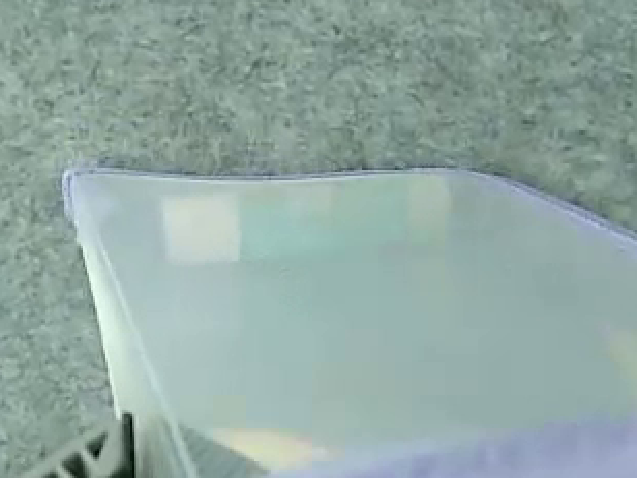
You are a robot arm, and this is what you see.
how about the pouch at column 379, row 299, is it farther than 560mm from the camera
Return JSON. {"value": false}
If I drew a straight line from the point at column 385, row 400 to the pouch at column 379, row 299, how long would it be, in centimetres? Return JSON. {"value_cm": 3.8}
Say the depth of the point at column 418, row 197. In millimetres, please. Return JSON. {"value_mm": 295}
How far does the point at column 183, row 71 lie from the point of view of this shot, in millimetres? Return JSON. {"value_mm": 314}
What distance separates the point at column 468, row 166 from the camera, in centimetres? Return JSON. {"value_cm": 30.8}
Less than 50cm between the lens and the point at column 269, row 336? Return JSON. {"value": true}
